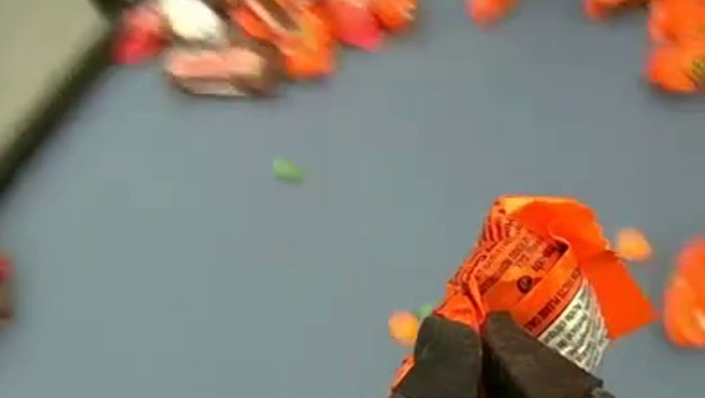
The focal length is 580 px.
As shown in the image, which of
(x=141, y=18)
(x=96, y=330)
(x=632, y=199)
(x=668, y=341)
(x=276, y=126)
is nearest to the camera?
(x=668, y=341)

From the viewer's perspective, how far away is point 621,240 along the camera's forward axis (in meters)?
0.314

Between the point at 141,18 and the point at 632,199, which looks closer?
the point at 632,199

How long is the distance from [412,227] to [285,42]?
211 millimetres

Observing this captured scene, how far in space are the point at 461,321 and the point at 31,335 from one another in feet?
1.196

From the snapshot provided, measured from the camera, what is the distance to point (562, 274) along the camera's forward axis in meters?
0.114

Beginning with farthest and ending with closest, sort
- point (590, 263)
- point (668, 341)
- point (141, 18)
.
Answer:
point (141, 18) > point (668, 341) > point (590, 263)

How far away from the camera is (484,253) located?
118 millimetres

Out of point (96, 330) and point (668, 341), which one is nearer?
point (668, 341)

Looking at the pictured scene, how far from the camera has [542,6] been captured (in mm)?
464

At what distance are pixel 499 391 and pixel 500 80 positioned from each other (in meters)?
0.369

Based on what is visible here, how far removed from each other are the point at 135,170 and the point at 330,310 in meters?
0.209

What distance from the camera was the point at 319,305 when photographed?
0.341 metres

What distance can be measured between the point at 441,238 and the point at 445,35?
197 mm

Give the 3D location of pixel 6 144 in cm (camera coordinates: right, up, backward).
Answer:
(-26.8, 4.0, -49.2)

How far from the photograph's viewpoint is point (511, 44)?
1.453ft

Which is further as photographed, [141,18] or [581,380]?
[141,18]

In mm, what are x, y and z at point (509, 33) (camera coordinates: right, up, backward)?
(123, 128, -452)

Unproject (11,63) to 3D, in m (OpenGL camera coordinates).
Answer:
(-1.293, 0.508, -2.437)

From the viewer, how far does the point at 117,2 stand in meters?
0.609

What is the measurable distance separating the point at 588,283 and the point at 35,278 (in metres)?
0.397

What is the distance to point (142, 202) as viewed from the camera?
43.5 centimetres

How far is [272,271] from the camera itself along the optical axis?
1.202 ft
